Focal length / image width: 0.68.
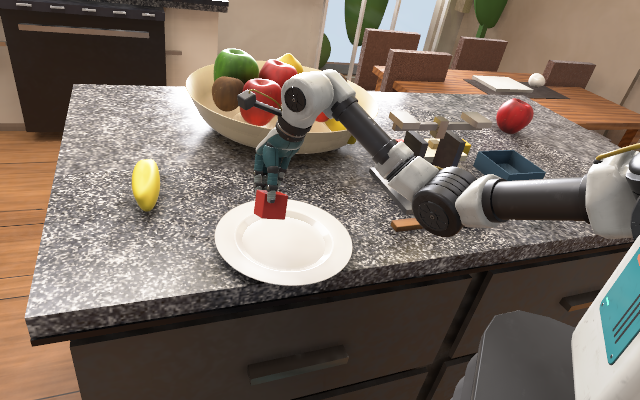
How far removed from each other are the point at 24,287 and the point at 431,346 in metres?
1.733

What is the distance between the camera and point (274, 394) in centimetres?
111.0

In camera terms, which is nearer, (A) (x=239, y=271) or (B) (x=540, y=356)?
(B) (x=540, y=356)

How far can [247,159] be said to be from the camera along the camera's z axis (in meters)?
1.259

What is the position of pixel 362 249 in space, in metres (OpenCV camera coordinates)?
(0.096, 0.112, 0.995)

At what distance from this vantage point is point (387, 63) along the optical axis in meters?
2.768

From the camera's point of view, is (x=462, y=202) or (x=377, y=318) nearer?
(x=462, y=202)

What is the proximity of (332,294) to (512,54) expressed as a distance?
4.135 m

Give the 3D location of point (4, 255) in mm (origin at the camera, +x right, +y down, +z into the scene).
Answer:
(-1469, 258, 2047)

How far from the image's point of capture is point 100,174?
1.080 metres

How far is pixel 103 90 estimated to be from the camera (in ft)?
4.931

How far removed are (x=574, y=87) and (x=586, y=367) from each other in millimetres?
3595

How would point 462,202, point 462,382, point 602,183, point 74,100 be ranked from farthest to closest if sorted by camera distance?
point 74,100, point 462,202, point 462,382, point 602,183

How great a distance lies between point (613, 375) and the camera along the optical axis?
37.0 cm

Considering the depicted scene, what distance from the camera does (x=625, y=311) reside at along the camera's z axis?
387mm

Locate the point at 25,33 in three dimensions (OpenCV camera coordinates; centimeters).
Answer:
(-170.7, -96.5, 254.8)

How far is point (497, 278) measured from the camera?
46.28 inches

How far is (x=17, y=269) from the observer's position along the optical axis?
1989 mm

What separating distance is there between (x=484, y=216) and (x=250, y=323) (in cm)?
52.6

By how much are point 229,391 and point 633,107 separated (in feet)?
11.879

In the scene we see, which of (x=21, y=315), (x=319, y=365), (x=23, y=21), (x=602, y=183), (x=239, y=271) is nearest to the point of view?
(x=602, y=183)

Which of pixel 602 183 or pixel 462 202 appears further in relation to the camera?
pixel 462 202

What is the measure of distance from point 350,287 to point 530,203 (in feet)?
1.485
